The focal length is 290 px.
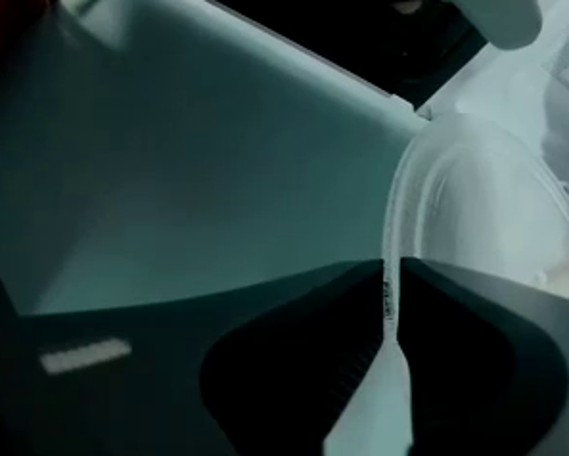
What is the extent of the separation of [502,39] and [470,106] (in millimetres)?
143

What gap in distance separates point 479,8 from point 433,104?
6.16 inches

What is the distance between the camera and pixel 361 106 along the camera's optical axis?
0.212 meters

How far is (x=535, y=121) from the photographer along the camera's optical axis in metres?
0.211

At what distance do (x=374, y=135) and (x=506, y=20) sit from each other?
5.81 inches

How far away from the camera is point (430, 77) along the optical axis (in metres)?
0.189

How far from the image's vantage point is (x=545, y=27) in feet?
0.354

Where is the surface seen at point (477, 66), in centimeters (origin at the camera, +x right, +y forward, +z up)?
(14.4, 16.1, 11.7)

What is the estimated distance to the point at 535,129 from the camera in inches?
8.60

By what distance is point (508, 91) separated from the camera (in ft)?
0.606

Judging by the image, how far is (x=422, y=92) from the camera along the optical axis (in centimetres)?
20.5

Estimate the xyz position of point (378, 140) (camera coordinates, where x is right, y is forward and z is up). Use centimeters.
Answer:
(7.2, 21.5, 6.7)

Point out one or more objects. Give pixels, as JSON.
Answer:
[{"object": "clear glass turntable plate", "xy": [487, 211]}]

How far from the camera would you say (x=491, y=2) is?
0.207 feet

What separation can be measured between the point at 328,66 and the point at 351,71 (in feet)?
0.068
